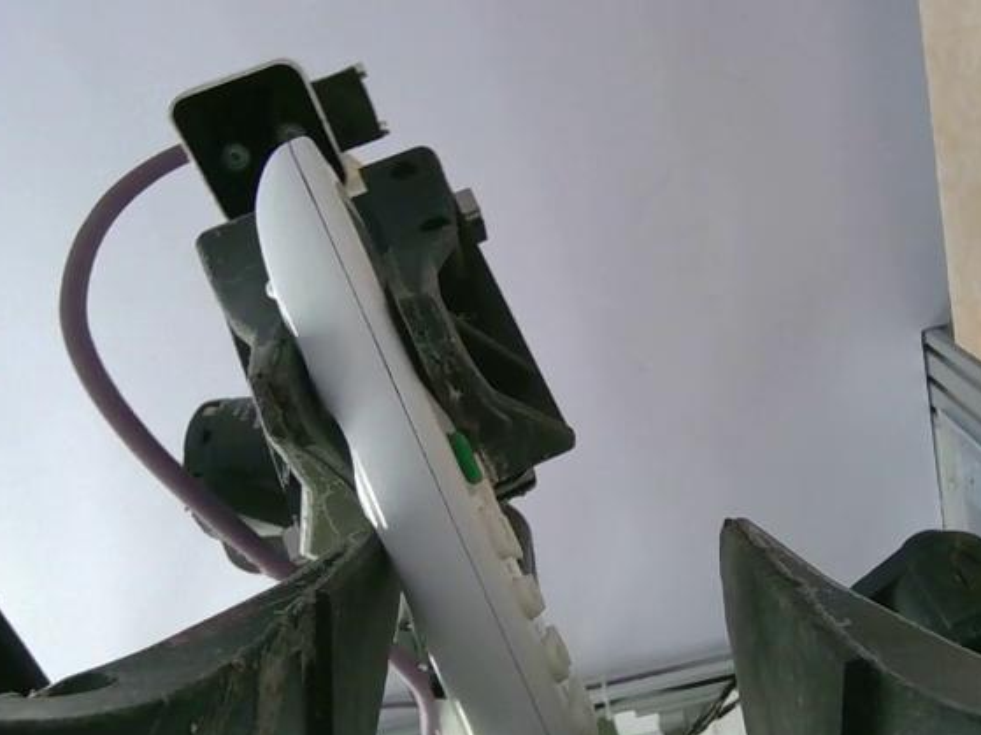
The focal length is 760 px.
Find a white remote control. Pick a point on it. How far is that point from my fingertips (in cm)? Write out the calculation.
Where the fingertips would meet: pixel (562, 531), depth ≈ 14.9 cm
White remote control: pixel (425, 490), depth ≈ 12.3 cm
Ahead = object depth - fingertip depth = 12.3 - 14.9 = -2.6 cm
Right of the fingertips ≈ -2.1 cm
Down from the fingertips ≈ -1.0 cm
Distance = sqrt(ahead^2 + right^2 + down^2) = sqrt((-2.6)^2 + (-2.1)^2 + (-1.0)^2) = 3.5 cm
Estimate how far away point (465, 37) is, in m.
0.544
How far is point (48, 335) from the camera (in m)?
0.632
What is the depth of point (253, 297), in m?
0.187
